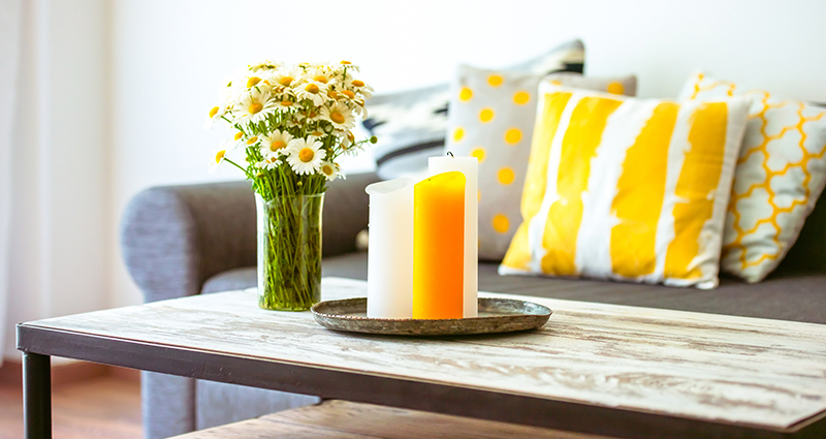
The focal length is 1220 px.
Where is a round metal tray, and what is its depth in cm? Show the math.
Location: (445, 326)
Edges: (315, 318), (548, 316)
Span in the image = sqrt((548 - 315)**2 + (318 - 316)**2) = 233 px
Actual span ~ 29.9 cm
Distance = focal length * actual span / span in the image = 1220 * 29.9 / 233 = 156.6 cm
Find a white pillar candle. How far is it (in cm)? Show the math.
Location: (469, 222)
Edges: (458, 158), (475, 315)
Span in the image = sqrt((475 - 458)**2 + (315 - 158)**2) = 158 px
Actual span ~ 21.0 cm
Distance = focal length * actual span / span in the image = 1220 * 21.0 / 158 = 162.2 cm
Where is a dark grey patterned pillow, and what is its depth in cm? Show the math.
Location: (429, 117)
Edges: (373, 148), (581, 44)
Span in the image = sqrt((581 - 373)**2 + (148 - 44)**2) = 233 px
Actual span ~ 56.1 cm
Distance = focal length * actual span / span in the image = 1220 * 56.1 / 233 = 293.7 cm
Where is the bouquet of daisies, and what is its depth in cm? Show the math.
Location: (291, 125)
Edges: (213, 164), (370, 88)
Span in the image = sqrt((370 - 213)**2 + (164 - 88)**2) = 174 px
Actual span ~ 25.0 cm
Distance = focal length * actual span / span in the image = 1220 * 25.0 / 174 = 175.3 cm
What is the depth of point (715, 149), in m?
2.278
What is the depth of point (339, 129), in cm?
176.7
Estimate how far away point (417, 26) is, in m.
3.258
